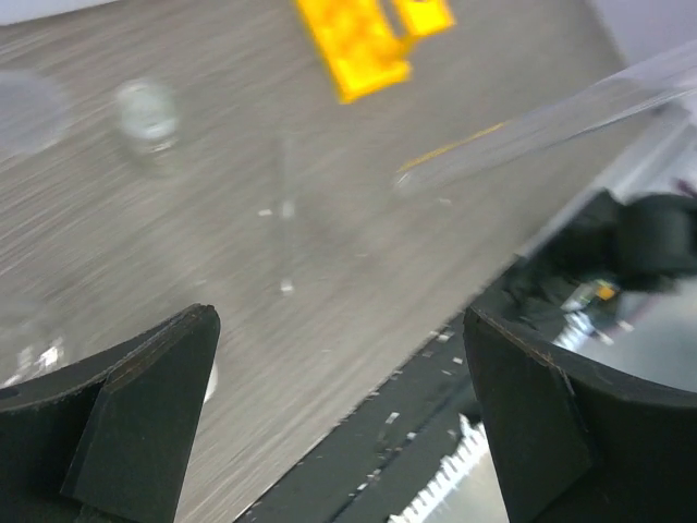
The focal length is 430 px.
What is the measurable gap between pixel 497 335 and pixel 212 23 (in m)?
0.383

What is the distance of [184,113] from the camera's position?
0.361 m

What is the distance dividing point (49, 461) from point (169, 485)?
0.051m

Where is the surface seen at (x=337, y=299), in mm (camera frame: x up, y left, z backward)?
(-32, 12, -394)

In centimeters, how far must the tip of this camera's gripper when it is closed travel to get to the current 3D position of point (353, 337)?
25.1

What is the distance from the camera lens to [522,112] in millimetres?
489

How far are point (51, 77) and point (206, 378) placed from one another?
32.2 cm

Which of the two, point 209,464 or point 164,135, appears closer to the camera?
point 164,135

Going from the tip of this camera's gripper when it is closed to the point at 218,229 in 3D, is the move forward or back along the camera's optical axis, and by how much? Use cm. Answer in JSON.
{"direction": "forward", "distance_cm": 21.3}

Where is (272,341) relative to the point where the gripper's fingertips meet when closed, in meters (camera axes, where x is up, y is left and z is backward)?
(-0.049, 0.063, -0.221)

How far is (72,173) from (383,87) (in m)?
0.290

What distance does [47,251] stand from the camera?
0.318m

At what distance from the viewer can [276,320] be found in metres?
0.373

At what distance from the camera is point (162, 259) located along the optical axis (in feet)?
1.134

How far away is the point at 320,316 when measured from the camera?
1.270ft

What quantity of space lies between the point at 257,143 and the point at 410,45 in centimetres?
16.2

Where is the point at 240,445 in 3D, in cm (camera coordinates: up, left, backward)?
(-15.0, 9.1, -35.3)

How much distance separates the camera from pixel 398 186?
0.425 meters

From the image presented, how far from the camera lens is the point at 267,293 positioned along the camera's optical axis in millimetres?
372

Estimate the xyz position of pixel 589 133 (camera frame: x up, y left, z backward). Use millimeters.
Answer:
(161, -296, -523)

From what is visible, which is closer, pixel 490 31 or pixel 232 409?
pixel 232 409

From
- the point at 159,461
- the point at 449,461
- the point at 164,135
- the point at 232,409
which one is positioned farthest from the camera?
the point at 449,461

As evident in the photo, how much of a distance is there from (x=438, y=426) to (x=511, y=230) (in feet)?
0.729

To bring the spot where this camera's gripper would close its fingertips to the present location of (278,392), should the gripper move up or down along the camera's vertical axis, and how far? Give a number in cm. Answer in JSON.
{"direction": "down", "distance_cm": 9.3}

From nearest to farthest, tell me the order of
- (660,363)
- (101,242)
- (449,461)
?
1. (101,242)
2. (449,461)
3. (660,363)

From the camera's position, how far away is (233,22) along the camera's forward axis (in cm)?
38.2

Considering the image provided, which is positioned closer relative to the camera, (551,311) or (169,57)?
(169,57)
